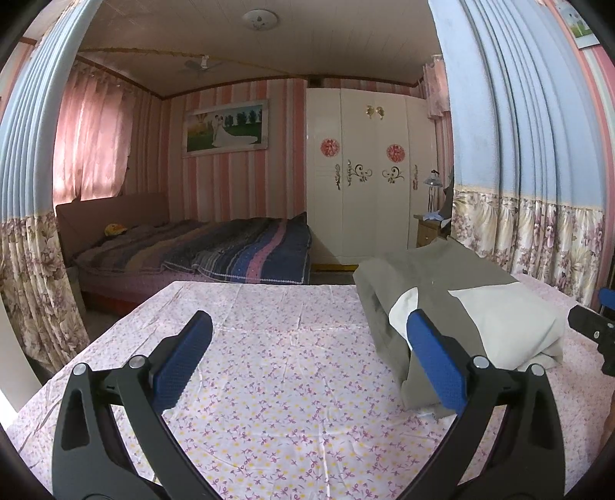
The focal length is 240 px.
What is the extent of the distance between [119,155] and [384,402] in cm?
328.6

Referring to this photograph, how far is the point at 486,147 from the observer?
0.45 metres

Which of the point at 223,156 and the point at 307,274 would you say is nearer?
the point at 307,274

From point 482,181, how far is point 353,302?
469 mm

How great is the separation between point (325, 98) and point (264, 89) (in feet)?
3.51

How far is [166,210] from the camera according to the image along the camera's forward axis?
318.1cm

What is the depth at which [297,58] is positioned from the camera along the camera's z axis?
222.9 cm

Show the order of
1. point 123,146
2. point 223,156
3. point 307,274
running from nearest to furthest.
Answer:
point 307,274 < point 123,146 < point 223,156

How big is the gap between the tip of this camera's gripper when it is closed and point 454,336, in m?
0.18

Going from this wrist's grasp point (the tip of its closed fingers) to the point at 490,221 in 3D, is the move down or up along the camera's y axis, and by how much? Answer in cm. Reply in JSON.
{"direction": "up", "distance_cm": 10.0}

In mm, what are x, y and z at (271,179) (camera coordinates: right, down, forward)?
(-493, -913, 3145)

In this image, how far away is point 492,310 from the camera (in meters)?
0.21

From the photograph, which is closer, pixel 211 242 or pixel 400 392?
pixel 400 392

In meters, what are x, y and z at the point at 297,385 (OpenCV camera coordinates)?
(-0.011, 0.161, 0.241)

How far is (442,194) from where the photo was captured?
2365mm

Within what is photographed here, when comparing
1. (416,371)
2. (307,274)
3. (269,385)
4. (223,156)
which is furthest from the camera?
(223,156)

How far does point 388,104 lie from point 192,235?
2641 millimetres

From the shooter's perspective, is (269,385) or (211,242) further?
(211,242)

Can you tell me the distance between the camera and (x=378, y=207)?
2627 millimetres

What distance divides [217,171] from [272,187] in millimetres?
846

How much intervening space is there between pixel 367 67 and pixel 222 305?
129.26 inches

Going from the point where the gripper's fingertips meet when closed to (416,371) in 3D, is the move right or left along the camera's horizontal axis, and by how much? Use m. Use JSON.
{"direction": "right", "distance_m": 0.107}

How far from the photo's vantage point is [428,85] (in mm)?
2195

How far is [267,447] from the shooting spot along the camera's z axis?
0.15 m

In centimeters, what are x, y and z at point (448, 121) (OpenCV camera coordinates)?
(163.8, -144.7, 211.7)

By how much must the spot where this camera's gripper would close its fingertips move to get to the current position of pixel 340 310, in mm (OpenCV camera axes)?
(60, 82, 289)

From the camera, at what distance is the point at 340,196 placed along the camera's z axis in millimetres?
2616
